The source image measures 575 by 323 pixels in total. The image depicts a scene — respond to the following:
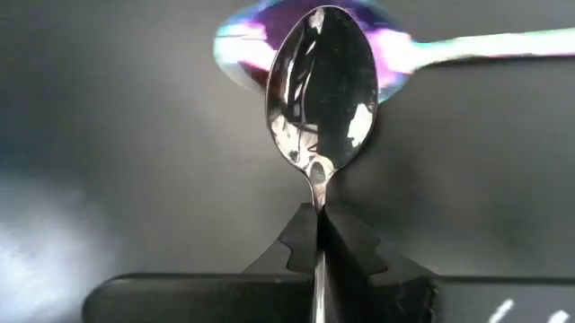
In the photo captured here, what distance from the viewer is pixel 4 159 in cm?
17.8

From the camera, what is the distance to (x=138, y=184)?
0.151 m

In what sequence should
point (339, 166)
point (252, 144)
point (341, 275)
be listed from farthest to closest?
point (252, 144) > point (339, 166) > point (341, 275)

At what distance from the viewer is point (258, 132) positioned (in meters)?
0.131

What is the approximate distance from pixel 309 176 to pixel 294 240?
35 mm

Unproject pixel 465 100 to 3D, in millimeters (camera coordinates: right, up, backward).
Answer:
(66, 24, -108)

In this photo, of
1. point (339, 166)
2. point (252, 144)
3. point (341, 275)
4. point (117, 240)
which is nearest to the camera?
point (341, 275)

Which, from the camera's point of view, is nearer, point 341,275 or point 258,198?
point 341,275

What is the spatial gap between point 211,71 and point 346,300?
0.368ft

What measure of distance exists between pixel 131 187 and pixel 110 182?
0.015 m

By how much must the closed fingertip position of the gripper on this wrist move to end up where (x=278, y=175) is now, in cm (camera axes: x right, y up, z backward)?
(-1.5, 1.4, -2.0)

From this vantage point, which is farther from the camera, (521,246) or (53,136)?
(53,136)

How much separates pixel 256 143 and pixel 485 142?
0.299 ft

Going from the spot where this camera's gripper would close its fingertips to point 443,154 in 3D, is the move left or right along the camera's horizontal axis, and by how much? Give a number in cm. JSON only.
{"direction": "right", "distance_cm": 4.9}

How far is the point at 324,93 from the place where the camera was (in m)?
0.099

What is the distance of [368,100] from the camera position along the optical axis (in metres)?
0.099

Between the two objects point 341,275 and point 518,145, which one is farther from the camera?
point 518,145

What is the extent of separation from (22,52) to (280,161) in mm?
170

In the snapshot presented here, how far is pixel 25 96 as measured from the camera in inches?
6.70

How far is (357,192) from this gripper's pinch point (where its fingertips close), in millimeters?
22

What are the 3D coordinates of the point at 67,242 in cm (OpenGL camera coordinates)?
(-13.0, -4.6, -16.8)

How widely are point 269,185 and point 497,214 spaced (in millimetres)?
90

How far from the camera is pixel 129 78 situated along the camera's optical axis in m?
0.149

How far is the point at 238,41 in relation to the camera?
0.116 meters

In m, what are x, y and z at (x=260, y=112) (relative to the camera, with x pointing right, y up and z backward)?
(-0.013, 0.023, -0.130)

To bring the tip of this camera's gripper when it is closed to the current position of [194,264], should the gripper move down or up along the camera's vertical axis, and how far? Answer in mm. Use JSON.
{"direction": "down", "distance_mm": 31}

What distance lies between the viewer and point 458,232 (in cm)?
11.1
